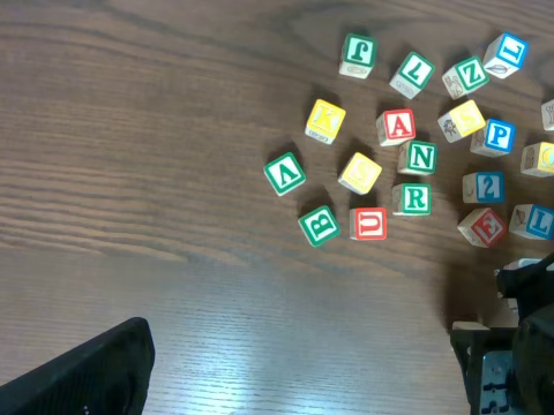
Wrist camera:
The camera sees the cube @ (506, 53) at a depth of 387 mm.
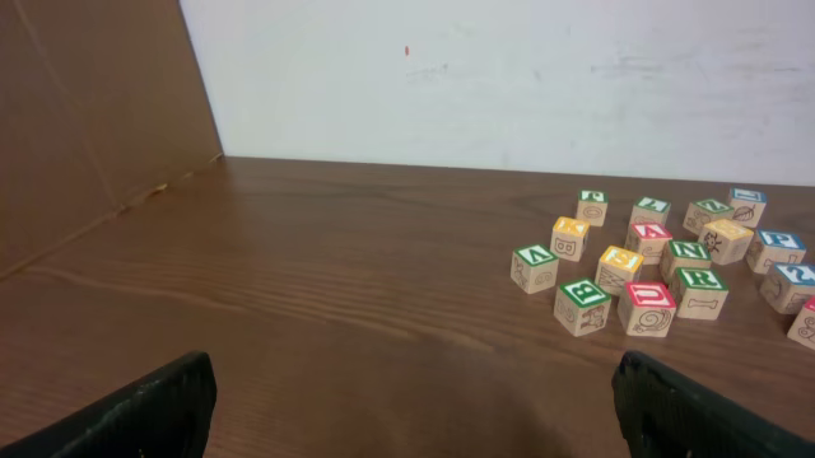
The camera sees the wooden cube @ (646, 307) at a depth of 307 mm.
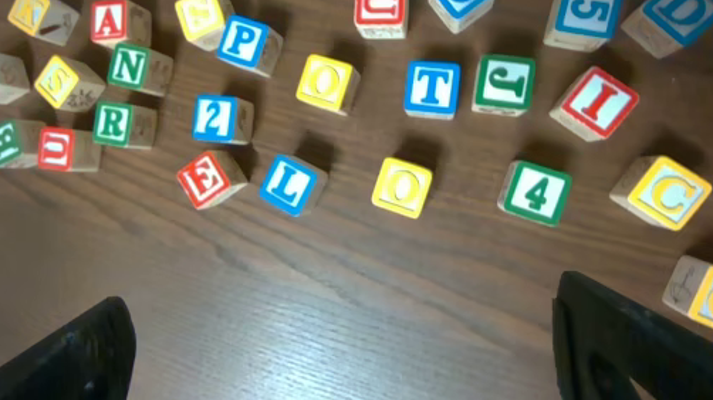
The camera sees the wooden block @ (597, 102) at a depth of 251 mm.
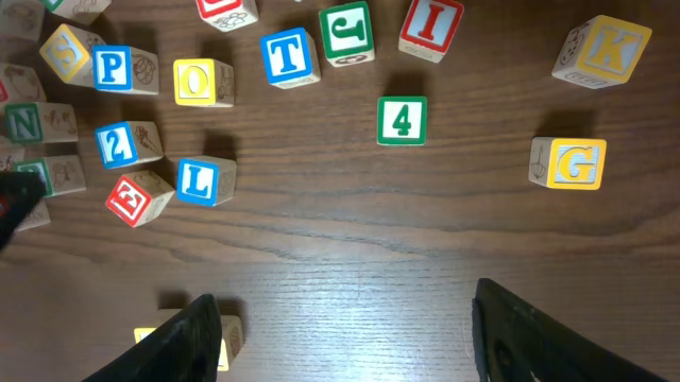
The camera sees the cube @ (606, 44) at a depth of 191 mm.
